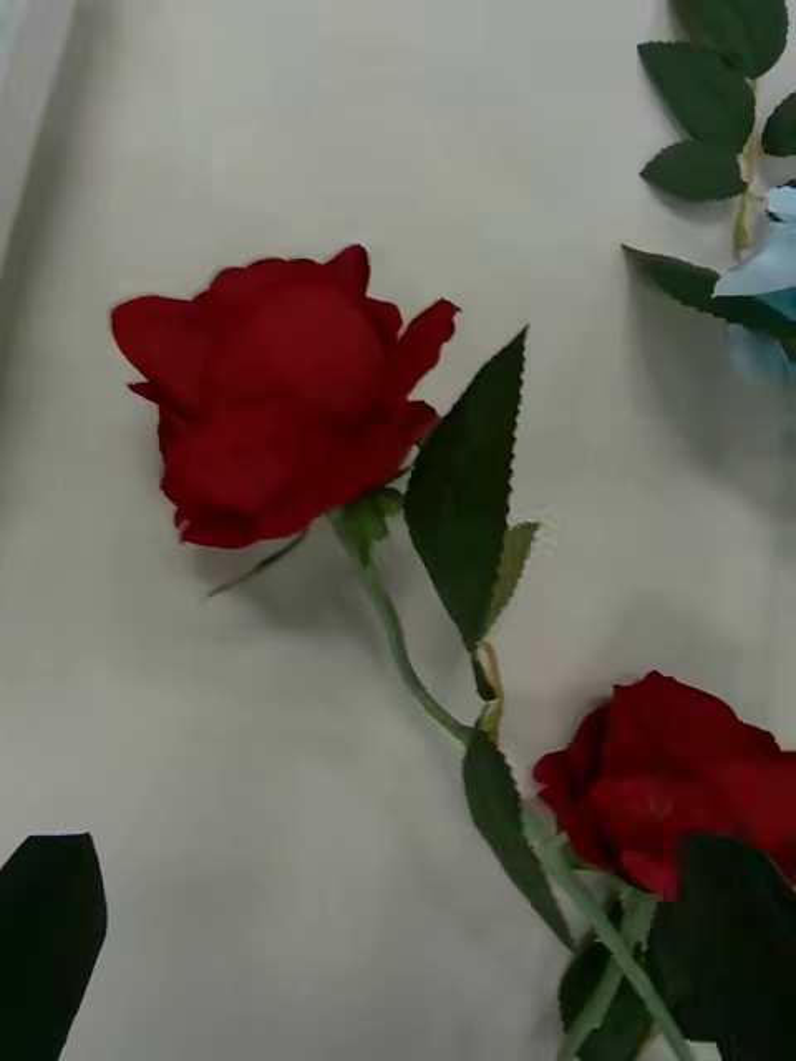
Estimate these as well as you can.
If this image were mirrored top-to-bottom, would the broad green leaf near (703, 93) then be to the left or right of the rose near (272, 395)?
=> right
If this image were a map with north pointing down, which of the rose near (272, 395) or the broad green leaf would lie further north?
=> the rose
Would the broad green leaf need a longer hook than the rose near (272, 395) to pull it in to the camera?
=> yes
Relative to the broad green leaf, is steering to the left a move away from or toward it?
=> away from
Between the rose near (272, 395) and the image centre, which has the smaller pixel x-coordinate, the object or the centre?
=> the object
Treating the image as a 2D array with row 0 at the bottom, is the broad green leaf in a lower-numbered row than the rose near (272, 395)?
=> no
